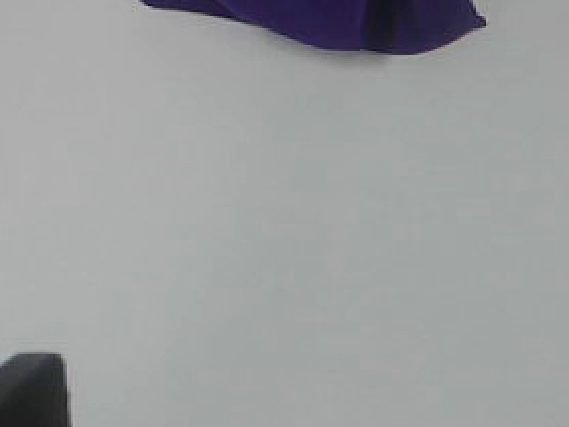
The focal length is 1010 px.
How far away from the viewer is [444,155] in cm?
52.0

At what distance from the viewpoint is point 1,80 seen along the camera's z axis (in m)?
0.59

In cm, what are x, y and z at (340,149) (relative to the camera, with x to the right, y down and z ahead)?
(2.9, -3.4, 53.1)

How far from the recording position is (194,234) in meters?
0.53

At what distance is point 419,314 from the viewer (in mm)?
496

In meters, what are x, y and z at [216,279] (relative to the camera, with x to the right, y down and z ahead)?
(-0.034, 0.033, 0.522)

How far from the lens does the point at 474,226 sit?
50.5 centimetres

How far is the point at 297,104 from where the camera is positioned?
1.783ft

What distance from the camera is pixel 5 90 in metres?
0.58

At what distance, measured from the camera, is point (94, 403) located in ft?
1.69

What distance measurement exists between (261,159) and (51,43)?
0.481 ft

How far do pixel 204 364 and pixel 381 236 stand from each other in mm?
108

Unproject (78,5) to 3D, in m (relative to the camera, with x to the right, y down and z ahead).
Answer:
(-0.119, -0.121, 0.593)

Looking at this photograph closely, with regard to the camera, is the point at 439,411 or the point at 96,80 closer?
the point at 439,411

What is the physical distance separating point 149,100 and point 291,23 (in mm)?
89

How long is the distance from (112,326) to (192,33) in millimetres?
168

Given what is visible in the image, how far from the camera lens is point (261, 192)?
532 mm

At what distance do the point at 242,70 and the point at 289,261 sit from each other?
0.11 metres

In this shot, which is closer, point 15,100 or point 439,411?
point 439,411

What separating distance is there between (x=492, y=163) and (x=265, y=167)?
0.12 metres
